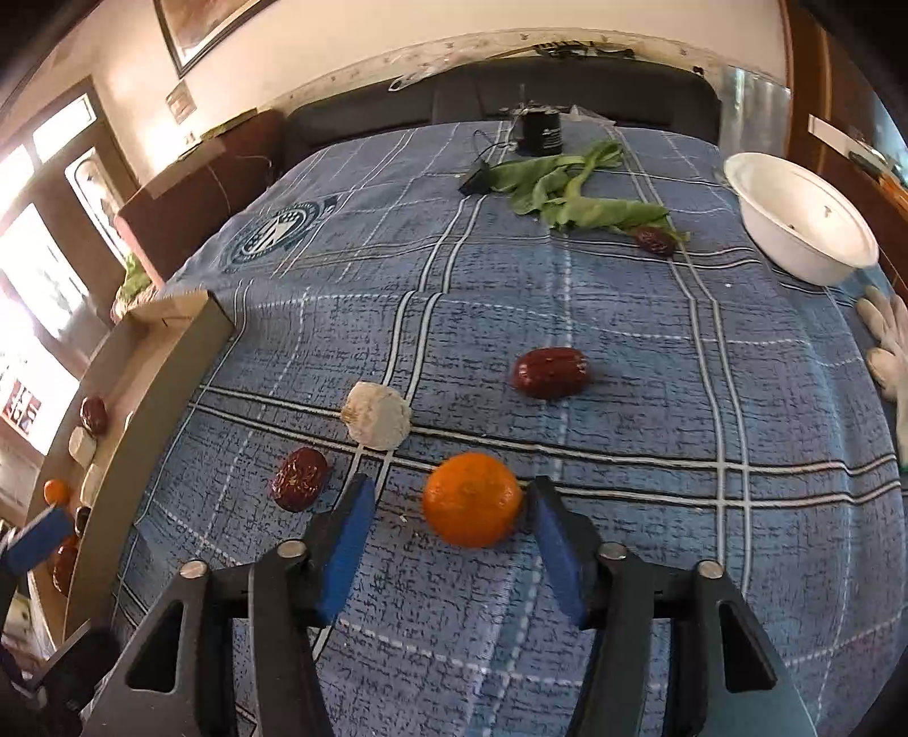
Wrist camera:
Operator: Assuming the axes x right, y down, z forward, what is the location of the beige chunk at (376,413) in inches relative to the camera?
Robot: (-1.1, 0.3, 5.2)
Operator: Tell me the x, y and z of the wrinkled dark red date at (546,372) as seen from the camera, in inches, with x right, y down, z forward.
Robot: (1.5, -0.3, 5.3)
